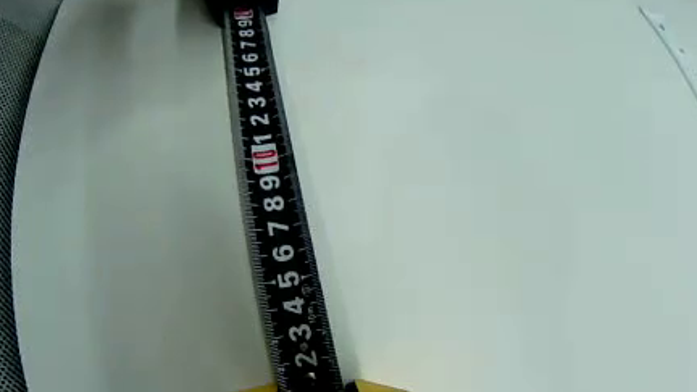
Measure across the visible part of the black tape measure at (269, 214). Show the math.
Real size ≈ 2.3 cm
Edge pixels: (244, 220), (303, 208)
Size in the image = √((303 - 244)² + (220 - 208)²) = 60 px
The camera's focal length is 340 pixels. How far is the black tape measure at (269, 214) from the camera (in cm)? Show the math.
Depth = focal length × real size / size in the image = 340 × 2.3 / 60 = 13.0 cm
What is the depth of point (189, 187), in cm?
15.1
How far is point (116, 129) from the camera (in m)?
0.16
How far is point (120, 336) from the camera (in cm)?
13.5
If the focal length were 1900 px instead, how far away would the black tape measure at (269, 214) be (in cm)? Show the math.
Depth = focal length × real size / size in the image = 1900 × 2.3 / 60 = 72.8 cm
